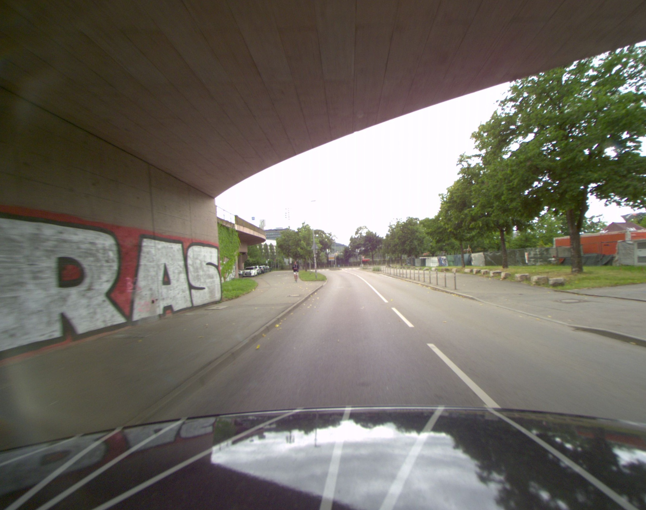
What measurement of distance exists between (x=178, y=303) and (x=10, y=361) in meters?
4.41

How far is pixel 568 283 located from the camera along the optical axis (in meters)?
11.8

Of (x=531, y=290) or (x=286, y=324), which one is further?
(x=531, y=290)

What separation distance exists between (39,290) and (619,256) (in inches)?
1099

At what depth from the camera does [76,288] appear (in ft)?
19.8

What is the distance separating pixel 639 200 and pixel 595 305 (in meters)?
8.06

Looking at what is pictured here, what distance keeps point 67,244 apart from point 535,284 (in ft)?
54.3

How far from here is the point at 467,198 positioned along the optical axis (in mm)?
20892

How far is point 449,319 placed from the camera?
24.6 feet

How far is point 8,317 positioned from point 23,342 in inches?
18.8

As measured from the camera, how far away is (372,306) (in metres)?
10.3

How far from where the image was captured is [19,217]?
5229mm

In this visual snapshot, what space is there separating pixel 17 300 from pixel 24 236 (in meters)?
1.10

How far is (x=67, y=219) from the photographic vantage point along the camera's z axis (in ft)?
19.8

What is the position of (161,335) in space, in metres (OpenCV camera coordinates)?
(-3.91, 1.98, 7.05)

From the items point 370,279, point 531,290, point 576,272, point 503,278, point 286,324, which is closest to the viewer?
point 286,324

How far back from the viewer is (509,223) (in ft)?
62.6

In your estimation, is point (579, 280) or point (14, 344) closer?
point (14, 344)

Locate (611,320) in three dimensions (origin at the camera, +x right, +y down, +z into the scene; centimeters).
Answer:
(698, 158, 587)

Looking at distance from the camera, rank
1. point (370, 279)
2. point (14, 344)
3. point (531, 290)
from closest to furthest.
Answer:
point (14, 344)
point (531, 290)
point (370, 279)

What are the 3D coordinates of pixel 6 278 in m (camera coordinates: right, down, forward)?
(-5.05, 0.40, 4.95)

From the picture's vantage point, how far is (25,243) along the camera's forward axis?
527 centimetres

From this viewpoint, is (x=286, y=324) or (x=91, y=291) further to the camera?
(x=286, y=324)
